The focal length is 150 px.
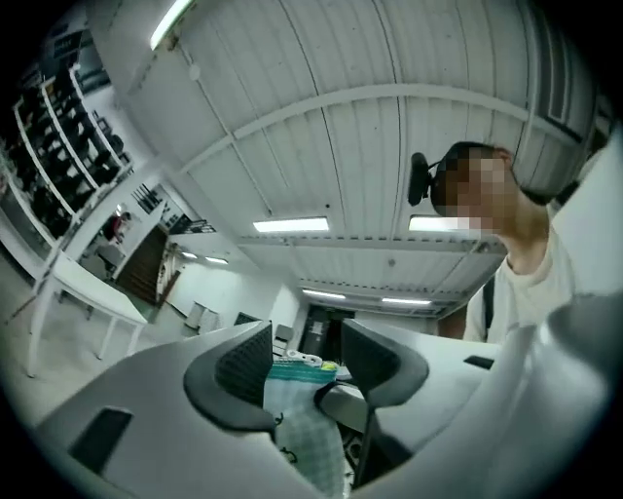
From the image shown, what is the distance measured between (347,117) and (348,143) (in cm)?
28.7

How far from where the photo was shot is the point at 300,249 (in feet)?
11.12

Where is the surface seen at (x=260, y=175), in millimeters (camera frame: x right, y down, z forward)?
(-757, -1108, 2029)

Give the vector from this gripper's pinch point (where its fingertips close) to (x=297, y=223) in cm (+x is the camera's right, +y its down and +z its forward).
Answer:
(-19.0, -40.7, 189.9)

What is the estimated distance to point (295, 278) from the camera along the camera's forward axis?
469.1 centimetres

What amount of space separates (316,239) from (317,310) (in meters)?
4.11

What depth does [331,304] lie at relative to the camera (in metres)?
5.78

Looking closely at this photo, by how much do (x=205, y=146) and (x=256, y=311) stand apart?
12.660 feet

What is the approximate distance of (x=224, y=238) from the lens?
329.1cm

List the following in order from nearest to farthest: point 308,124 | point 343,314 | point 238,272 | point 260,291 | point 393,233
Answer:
1. point 308,124
2. point 393,233
3. point 260,291
4. point 238,272
5. point 343,314

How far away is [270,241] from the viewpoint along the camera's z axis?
3.23 metres

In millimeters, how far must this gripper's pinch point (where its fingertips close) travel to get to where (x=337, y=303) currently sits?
5892

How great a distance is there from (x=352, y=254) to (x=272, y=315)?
2.59 metres

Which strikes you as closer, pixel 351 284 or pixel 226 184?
pixel 226 184

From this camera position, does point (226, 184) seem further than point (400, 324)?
No

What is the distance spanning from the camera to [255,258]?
14.060ft

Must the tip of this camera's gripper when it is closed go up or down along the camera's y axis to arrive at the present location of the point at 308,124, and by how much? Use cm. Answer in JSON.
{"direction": "up", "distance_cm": 142.7}

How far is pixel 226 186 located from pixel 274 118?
164.6 cm

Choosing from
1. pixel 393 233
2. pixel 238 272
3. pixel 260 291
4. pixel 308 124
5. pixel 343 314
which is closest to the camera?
pixel 308 124

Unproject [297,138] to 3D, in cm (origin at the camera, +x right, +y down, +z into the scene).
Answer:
(-15.5, -129.8, 149.3)

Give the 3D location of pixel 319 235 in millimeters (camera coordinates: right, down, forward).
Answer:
(176, -267, 2808)

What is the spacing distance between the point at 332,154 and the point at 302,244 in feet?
5.74

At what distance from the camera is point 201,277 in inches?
191.57

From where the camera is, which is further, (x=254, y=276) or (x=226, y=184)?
(x=254, y=276)

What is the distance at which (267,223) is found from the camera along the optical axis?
85.98 inches

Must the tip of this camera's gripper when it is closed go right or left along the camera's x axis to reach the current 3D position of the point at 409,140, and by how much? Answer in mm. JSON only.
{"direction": "right", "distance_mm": 1031}

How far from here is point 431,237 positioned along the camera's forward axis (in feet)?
6.84
